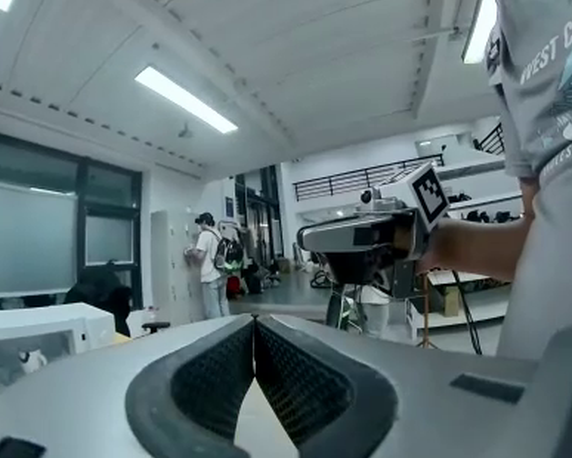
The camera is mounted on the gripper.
Would you say the surface at column 367, row 124 lies more than 2.3 m from where the camera is?
Yes.

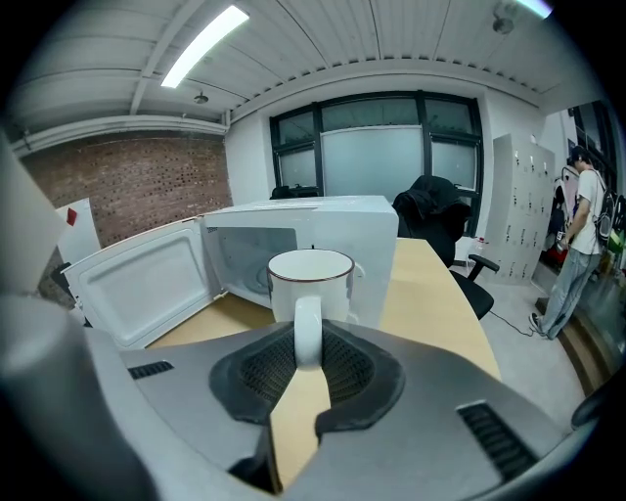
Would you say the surface at column 397, row 182 lies more than 1 m from where the camera is?
Yes.

